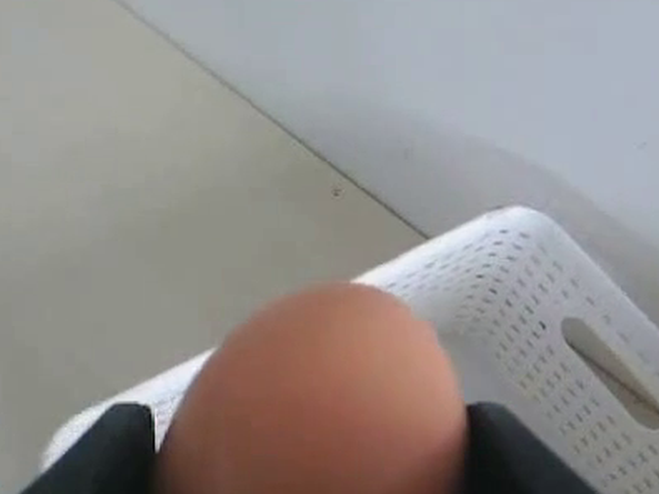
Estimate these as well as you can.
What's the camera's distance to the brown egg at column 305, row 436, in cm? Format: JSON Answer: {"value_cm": 9.5}
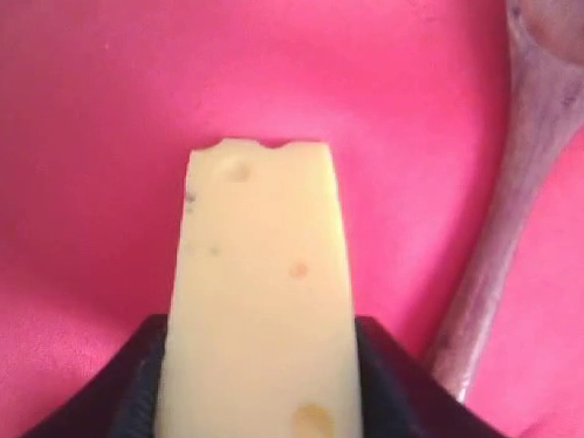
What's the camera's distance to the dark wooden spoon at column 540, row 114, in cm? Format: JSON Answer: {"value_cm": 13.5}
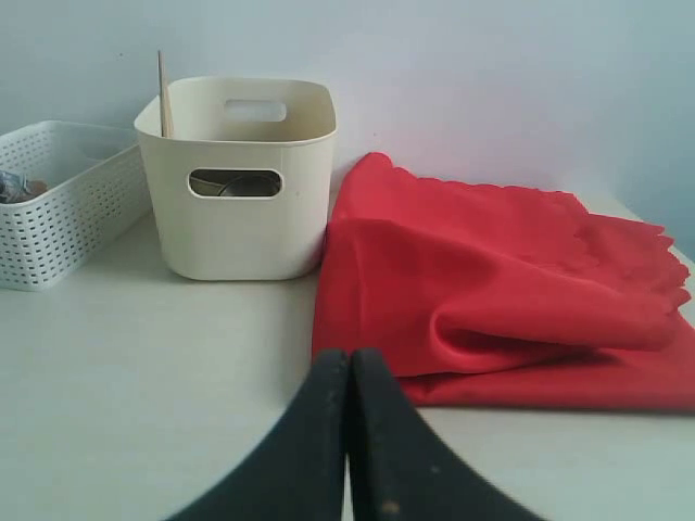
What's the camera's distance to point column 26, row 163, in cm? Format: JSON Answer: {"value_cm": 61.4}
